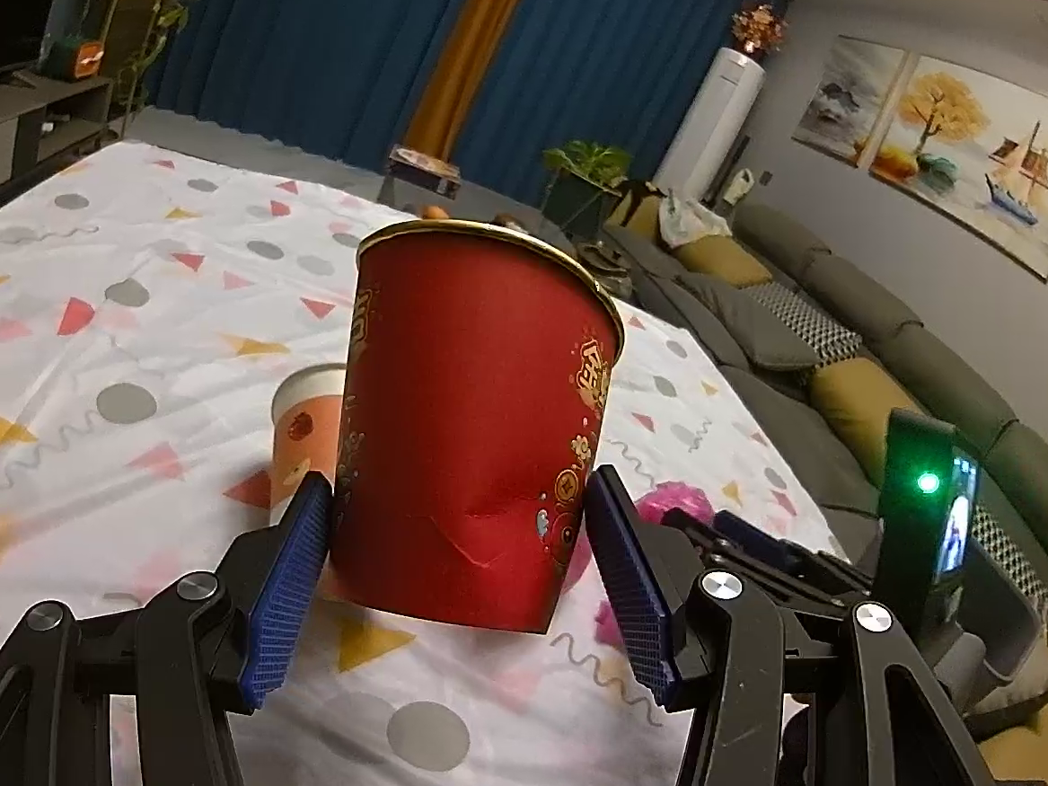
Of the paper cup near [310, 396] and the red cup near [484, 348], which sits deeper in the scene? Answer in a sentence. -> In terms of distance to the camera, between the paper cup near [310, 396] and the red cup near [484, 348] the larger belongs to the paper cup.
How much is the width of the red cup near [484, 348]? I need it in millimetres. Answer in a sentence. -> In reality, the red cup near [484, 348] is 56 mm wide.
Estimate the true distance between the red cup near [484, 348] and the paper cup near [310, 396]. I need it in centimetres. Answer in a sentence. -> distance from the red cup near [484, 348] to the paper cup near [310, 396] is roughly 12.5 cm
